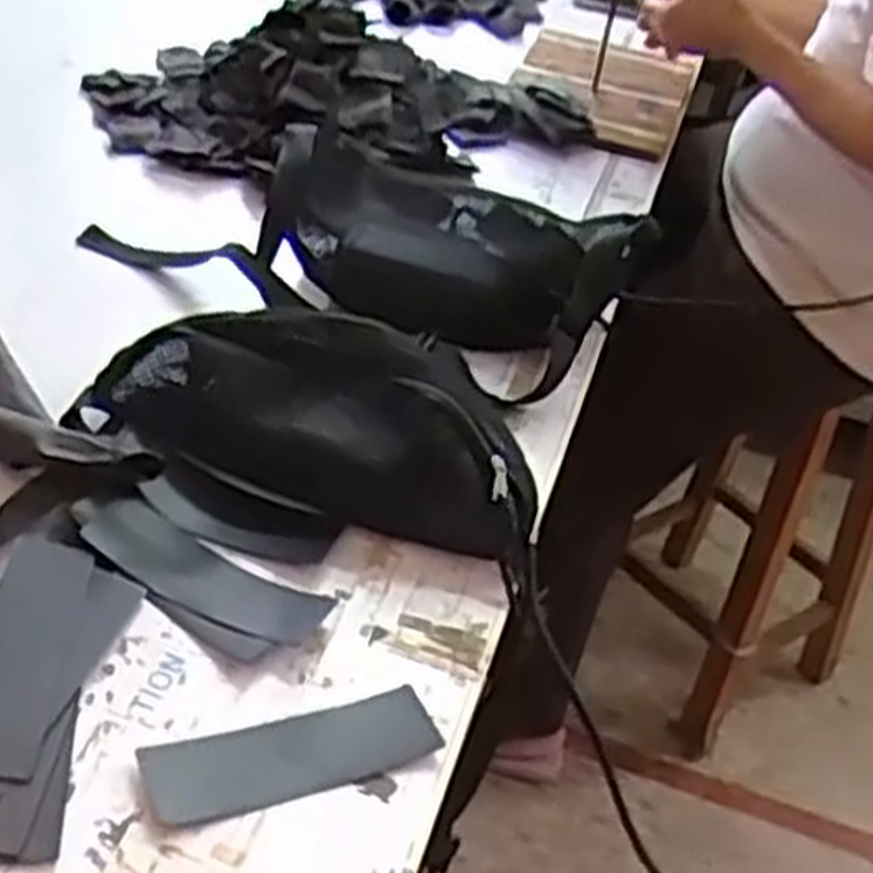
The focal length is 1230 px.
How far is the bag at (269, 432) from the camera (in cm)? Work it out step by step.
Edges: (112, 357), (536, 514)
True size: about 28.0 cm
Size in pixels = sqrt((536 - 112)^2 + (514 - 357)^2) = 452 px
Depth = focal length * true size / size in pixels = 1230 * 28.0 / 452 = 76.2 cm
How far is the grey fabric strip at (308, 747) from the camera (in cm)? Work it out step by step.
Edges: (142, 796), (436, 725)
True size: about 14.9 cm
Size in pixels = sqrt((436 - 142)^2 + (796 - 725)^2) = 302 px
Depth = focal length * true size / size in pixels = 1230 * 14.9 / 302 = 60.7 cm
